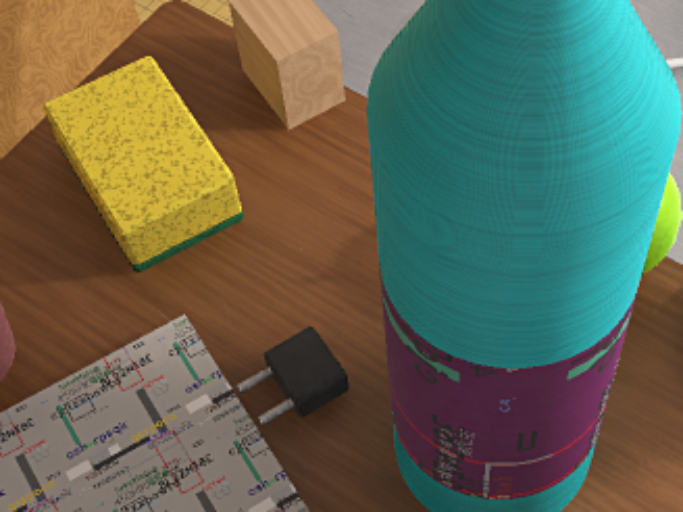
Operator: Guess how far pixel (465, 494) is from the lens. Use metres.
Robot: 0.484
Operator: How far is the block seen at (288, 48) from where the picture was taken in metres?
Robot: 0.600
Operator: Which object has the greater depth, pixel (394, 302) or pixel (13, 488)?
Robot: pixel (13, 488)
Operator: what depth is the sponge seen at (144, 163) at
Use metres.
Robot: 0.590
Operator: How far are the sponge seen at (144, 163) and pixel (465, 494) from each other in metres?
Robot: 0.226
